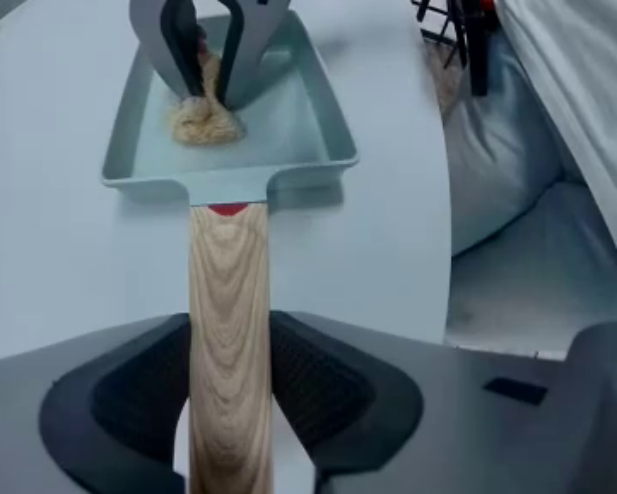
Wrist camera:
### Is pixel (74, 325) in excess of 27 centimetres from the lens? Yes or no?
no

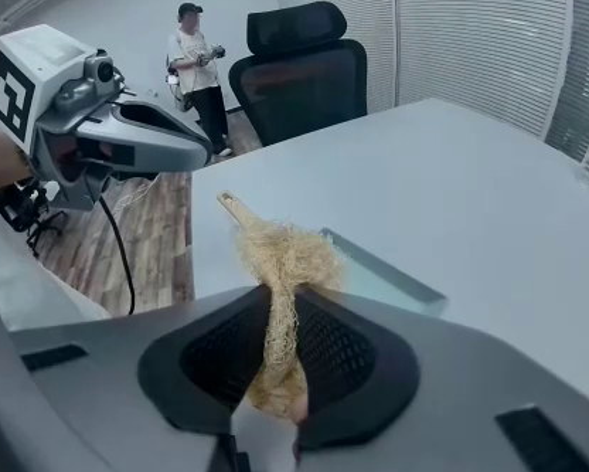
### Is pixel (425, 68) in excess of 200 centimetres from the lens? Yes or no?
no

